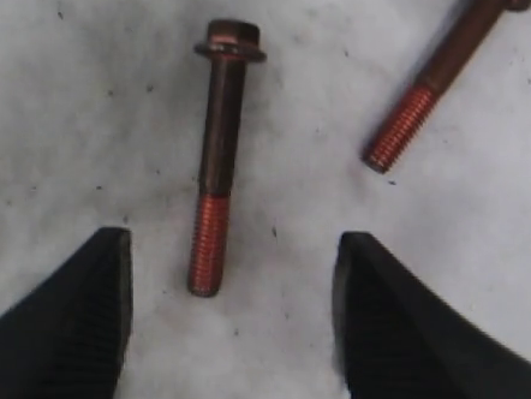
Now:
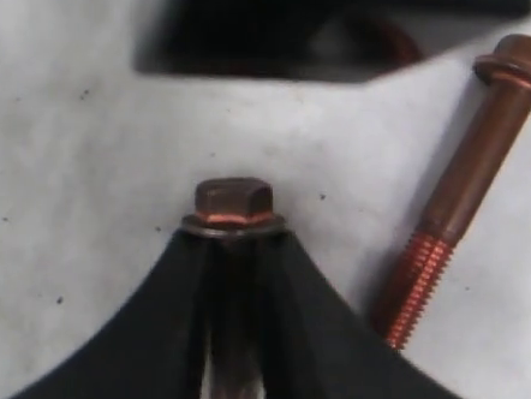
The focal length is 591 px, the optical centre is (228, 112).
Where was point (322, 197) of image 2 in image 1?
[346, 54]
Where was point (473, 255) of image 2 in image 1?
[452, 117]
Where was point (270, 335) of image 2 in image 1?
on the gripper
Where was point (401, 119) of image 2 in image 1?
[411, 9]
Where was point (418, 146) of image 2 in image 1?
[421, 31]
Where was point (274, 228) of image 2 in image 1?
moved
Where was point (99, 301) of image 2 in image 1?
[179, 97]
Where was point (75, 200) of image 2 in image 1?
[172, 24]
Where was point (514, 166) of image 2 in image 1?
[491, 58]
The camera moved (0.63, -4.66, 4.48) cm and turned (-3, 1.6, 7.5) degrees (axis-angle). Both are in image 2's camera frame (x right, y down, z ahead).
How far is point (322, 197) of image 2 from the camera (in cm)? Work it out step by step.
Same point in image 1: (346, 54)
Lens distortion: small
Without the rotation = (346, 54) rotated by (3, -1.6, -7.5) degrees = (319, 9)
Parallax in y = 9 - 197 = -188 px
Pixels from centre = 9 - 112 = -103 px
Depth = (focal length * move down - pixels from centre * move ahead) / parallax = (591 * (-4.66) - (-103) * 4.48) / (-188) = (-2754.06 - (-461.44)) / (-188) = -2292.62 / (-188) = 12.2 cm
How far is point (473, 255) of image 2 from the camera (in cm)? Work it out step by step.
Same point in image 1: (452, 117)
Lens distortion: small
Without the rotation = (452, 117) rotated by (3, -1.6, -7.5) degrees = (431, 58)
Parallax in y = 58 - 255 = -197 px
Pixels from centre = 58 - 112 = -54 px
Depth = (focal length * move down - pixels from centre * move ahead) / parallax = (591 * (-4.66) - (-54) * 4.48) / (-197) = (-2754.06 - (-241.92)) / (-197) = -2512.14 / (-197) = 12.8 cm
